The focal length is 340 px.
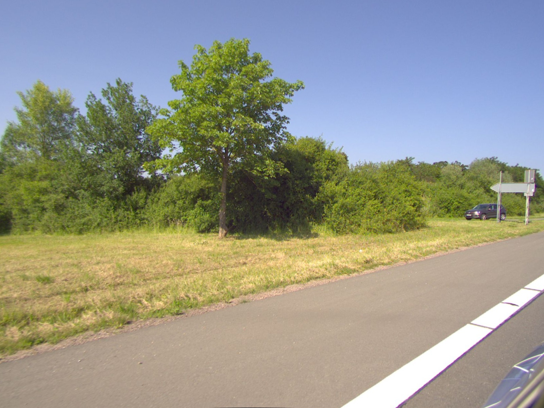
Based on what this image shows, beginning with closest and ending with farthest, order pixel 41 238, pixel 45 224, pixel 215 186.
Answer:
pixel 215 186
pixel 41 238
pixel 45 224

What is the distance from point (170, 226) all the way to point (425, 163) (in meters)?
71.0

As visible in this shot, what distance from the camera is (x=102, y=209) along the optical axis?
21.1 meters

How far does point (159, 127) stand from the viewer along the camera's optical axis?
40.5 ft

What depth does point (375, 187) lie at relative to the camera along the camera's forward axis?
18.5 metres

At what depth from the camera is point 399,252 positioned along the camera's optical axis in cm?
983

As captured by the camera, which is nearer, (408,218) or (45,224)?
(408,218)

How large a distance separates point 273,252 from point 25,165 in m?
25.8

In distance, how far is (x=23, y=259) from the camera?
10531 mm

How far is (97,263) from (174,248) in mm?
3631

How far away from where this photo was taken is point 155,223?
20.3 meters

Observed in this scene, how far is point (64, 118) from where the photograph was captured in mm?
29666

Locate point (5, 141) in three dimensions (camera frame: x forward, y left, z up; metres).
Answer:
(29.06, 24.01, 5.40)

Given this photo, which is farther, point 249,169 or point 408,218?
point 408,218

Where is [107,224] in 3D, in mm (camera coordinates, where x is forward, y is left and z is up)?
(20685, 10314, -1252)

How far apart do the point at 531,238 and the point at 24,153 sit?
3639 centimetres

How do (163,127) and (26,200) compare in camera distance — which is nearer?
(163,127)

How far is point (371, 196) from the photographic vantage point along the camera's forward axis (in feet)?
59.5

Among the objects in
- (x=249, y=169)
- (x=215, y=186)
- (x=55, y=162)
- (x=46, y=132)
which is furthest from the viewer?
(x=46, y=132)

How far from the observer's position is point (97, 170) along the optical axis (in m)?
21.4

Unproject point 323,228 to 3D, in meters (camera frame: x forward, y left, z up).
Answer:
(17.04, -2.56, -1.19)

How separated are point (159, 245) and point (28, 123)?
70.7 feet

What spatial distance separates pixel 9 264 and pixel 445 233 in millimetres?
18341
